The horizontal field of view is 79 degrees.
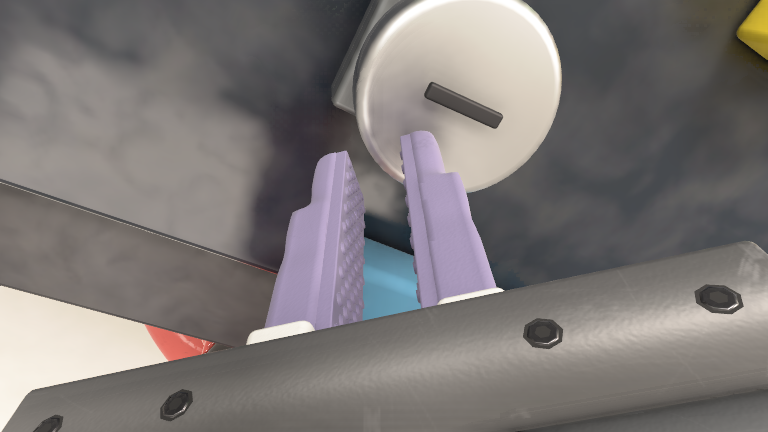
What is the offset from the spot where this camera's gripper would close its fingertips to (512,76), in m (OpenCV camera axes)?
(0.040, -0.027, -0.010)

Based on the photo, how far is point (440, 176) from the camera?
0.118m

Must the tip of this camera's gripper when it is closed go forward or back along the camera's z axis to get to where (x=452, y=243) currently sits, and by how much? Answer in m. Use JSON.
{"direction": "back", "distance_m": 0.056}

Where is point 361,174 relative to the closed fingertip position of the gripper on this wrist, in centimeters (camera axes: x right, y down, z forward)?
(-1.0, -0.5, 7.7)

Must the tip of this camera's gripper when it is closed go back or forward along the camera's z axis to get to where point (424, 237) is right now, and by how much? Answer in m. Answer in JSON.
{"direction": "back", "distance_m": 0.051}

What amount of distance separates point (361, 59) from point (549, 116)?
6.2 centimetres

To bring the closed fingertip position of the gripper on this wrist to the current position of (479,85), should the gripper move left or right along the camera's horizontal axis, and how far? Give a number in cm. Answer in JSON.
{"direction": "right", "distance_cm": 3.0}

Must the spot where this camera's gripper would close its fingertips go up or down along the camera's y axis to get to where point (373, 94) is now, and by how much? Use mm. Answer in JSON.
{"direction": "up", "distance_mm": 21}

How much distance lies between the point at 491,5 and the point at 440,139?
0.041m

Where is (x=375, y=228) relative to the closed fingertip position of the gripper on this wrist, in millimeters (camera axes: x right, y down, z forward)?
(-4, 22, 93)

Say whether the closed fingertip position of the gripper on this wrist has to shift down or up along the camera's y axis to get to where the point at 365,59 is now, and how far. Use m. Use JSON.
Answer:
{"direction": "up", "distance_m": 0.030}

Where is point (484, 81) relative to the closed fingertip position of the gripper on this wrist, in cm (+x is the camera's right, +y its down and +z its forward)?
(3.1, -2.5, -1.1)

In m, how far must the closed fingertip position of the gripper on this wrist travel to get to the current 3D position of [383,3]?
0.065

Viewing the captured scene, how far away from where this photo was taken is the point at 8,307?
3.809ft

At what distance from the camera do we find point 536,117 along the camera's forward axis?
149mm

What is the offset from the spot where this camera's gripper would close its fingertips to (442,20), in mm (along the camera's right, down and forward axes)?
(17, -40, -21)

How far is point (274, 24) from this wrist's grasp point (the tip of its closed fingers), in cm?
8.7

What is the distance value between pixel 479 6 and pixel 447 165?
4.8cm

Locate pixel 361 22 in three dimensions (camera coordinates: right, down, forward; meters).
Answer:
(-0.009, -0.079, 0.190)

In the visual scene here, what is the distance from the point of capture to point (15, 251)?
243 mm
